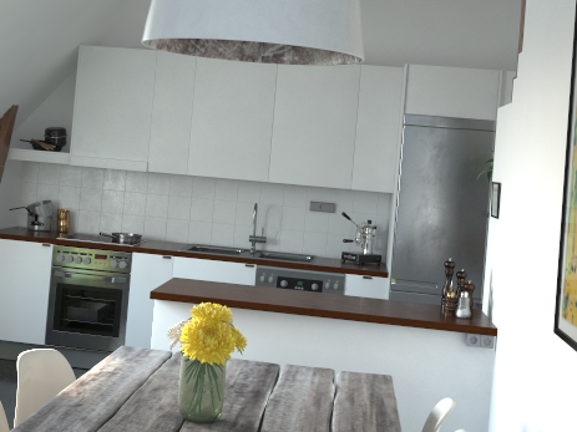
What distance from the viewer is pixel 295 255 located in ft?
27.9

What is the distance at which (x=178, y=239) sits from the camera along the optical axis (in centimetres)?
860

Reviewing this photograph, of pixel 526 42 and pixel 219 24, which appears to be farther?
pixel 526 42

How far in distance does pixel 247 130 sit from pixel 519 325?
3.68 metres

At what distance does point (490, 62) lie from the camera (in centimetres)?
841

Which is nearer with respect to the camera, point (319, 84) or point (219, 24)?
point (219, 24)

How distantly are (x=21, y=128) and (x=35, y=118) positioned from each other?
139 mm

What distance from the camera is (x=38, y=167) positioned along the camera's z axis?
28.4 ft

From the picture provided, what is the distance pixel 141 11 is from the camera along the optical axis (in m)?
8.55

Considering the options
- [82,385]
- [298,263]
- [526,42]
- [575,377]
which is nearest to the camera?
[575,377]

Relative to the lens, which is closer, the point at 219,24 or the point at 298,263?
the point at 219,24

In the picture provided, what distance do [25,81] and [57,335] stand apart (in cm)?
185

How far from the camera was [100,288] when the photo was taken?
7908mm

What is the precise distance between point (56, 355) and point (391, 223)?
12.8ft

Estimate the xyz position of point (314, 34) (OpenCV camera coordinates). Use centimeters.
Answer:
(8, -52, 315)

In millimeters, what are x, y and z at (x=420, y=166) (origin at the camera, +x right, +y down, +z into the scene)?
(897, -346, 7698)

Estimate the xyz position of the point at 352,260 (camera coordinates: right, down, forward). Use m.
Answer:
(0.46, 0.32, 8.25)

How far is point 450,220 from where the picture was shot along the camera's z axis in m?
7.70

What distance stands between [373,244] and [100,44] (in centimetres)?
263

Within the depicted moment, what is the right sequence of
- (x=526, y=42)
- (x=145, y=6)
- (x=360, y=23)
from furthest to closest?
(x=145, y=6)
(x=526, y=42)
(x=360, y=23)

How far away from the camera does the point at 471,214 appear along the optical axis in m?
7.69

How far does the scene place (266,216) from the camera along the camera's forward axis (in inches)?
337

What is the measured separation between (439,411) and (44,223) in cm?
490
